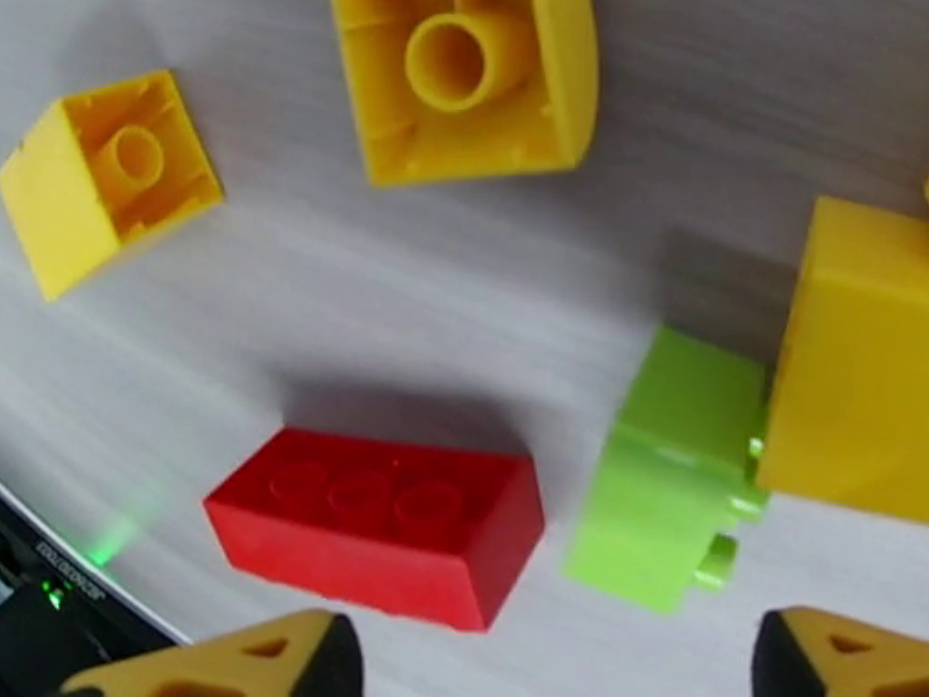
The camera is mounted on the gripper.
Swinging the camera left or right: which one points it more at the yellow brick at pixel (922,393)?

Right

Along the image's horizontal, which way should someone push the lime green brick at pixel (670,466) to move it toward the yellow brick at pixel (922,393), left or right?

Right

